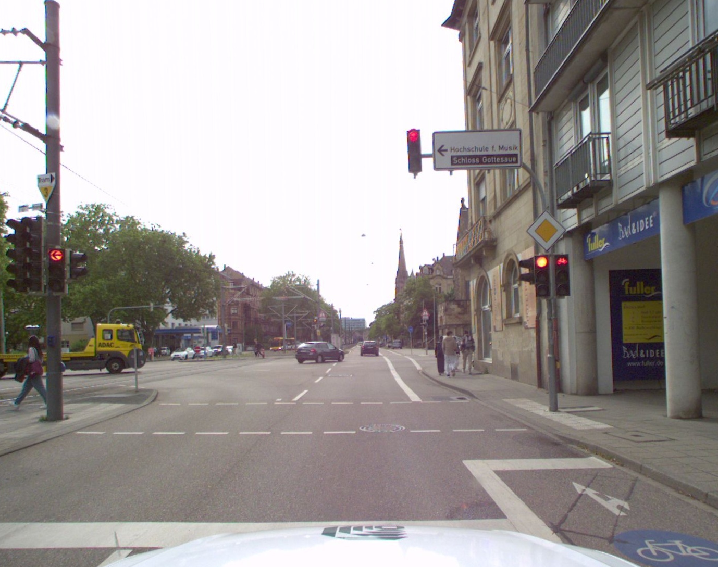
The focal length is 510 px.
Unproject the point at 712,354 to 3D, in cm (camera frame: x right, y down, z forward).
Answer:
(845, 172, 1208)

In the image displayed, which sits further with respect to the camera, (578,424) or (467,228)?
(467,228)

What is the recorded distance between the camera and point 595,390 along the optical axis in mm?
11841

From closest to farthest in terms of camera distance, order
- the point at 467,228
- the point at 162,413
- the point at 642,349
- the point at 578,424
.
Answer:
1. the point at 578,424
2. the point at 162,413
3. the point at 642,349
4. the point at 467,228

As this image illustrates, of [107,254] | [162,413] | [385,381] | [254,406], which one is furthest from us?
[107,254]

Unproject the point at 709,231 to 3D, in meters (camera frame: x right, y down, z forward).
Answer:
(8.39, -1.17, 12.39)

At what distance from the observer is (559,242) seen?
12.7m

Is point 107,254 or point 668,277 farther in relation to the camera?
point 107,254

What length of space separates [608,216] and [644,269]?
5.78ft

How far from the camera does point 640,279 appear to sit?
40.6 feet

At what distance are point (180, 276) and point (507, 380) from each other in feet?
207

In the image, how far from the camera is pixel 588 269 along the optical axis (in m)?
12.2

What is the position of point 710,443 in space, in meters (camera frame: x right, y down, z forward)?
(4.34, 1.97, 6.13)

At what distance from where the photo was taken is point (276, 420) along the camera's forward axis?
29.8ft

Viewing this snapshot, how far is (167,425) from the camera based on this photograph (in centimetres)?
868

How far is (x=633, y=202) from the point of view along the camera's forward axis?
403 inches

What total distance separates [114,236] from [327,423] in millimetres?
71806

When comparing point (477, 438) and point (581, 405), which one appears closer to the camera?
point (477, 438)

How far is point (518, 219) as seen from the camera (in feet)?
50.4

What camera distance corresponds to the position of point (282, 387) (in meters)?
16.5

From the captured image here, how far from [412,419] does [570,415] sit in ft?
9.49

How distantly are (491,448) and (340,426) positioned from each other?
2.87 meters

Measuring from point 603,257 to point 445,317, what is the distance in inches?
2366
